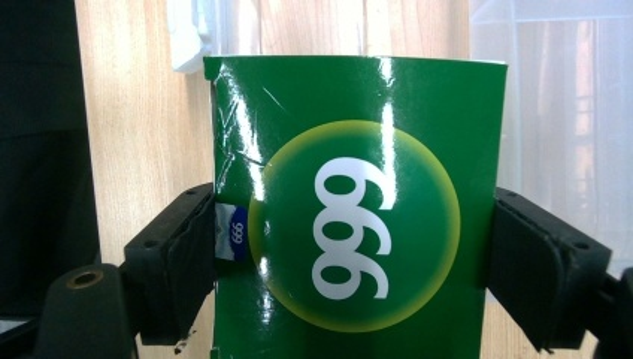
Operator: What depth would a depth sensor at the camera report for the carton near x=359, y=225?
Robot: Roughly 81 millimeters.
Operator: Point x=263, y=80 is how far from the camera?
Robot: Estimated at 79 millimeters.
Operator: Work out how far point x=112, y=27 is from the camera's viewpoint.
Robot: Depth: 245 millimeters.
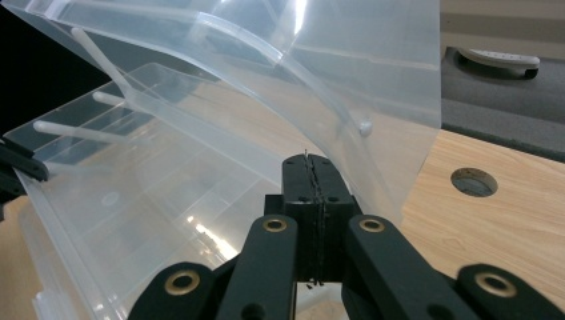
Operator: What depth would a depth sensor at the camera report for point x=499, y=195?
Robot: Roughly 335 millimeters.
Operator: Point x=525, y=132 is how far from the camera?
Robot: Estimated at 1219 millimeters.
Operator: Work out how far point x=536, y=91 is from the camera's viewpoint.
Robot: Depth: 1389 millimeters.
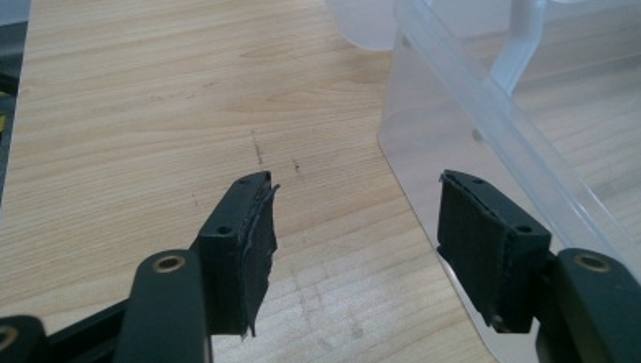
Operator: What depth would a depth sensor at the camera report for the table near x=152, y=104?
Robot: Roughly 253 millimeters.
Operator: Point x=290, y=59 is how far from the camera?
Robot: Estimated at 281 millimeters.
Operator: Work out how far point x=472, y=142 is from the camera's viewpoint.
Robot: Depth: 141 millimeters.
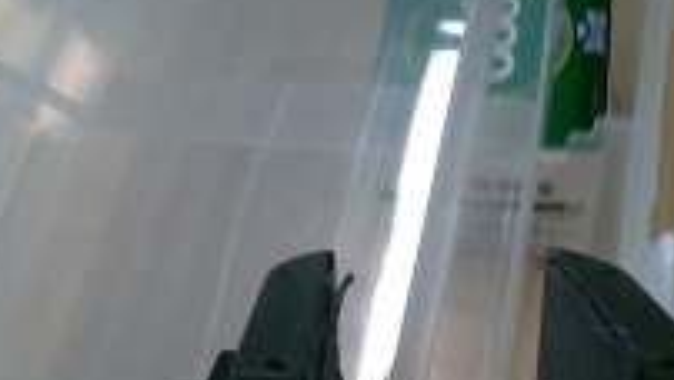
Operator: What depth would a depth sensor at the camera report for the green packet near x=508, y=21?
Robot: Roughly 243 millimeters.
Operator: Point x=525, y=45 is how far from the camera?
Robot: Estimated at 237 millimeters.
Operator: Work out how far point x=672, y=298 is from the camera's viewpoint.
Robot: Depth: 166 millimeters.
